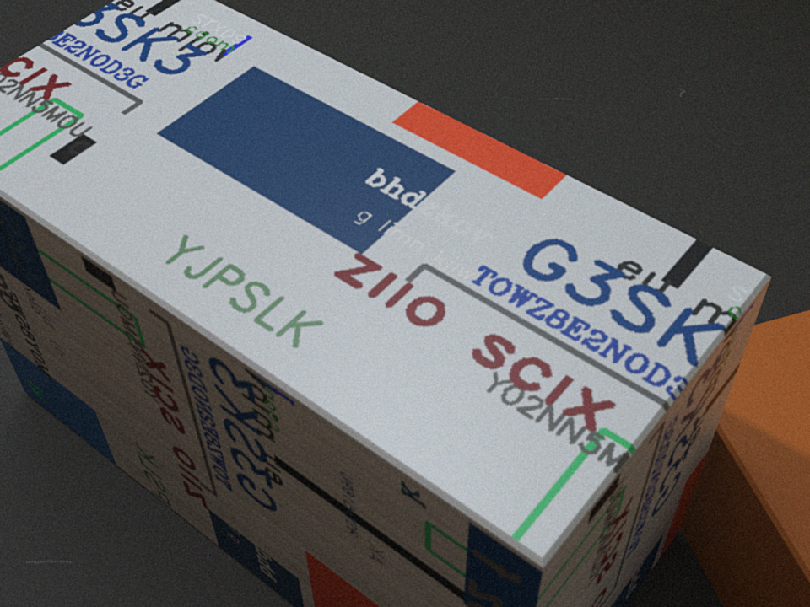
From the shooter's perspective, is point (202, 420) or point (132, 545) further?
point (132, 545)

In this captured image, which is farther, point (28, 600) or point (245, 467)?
point (28, 600)

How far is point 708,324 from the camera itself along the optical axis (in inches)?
6.76

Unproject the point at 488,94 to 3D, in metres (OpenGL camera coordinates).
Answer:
(0.027, 0.068, -0.349)

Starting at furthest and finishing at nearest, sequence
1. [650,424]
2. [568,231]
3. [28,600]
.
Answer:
[28,600], [568,231], [650,424]

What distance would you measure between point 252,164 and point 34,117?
1.80 inches

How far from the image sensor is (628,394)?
16.3 cm

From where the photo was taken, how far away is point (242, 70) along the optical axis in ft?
0.711

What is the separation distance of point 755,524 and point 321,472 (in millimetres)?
89

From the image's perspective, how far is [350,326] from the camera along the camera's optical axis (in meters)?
0.172

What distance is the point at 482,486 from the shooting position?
0.501ft

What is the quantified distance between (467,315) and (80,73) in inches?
3.90

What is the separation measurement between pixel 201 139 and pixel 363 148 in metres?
0.031

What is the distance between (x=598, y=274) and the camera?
17.9 cm

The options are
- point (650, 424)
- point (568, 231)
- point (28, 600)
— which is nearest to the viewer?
point (650, 424)

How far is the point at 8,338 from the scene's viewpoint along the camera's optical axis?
0.251 m

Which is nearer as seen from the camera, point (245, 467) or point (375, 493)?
point (375, 493)

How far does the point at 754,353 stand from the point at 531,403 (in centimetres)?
8.5

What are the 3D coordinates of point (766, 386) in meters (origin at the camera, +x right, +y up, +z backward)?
(0.074, -0.017, -0.221)

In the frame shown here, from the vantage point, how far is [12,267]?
0.216 m

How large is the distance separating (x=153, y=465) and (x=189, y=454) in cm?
2.6

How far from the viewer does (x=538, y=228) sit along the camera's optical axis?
0.186 meters

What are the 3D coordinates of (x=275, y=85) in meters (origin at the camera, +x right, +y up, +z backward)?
(-0.026, 0.043, -0.213)
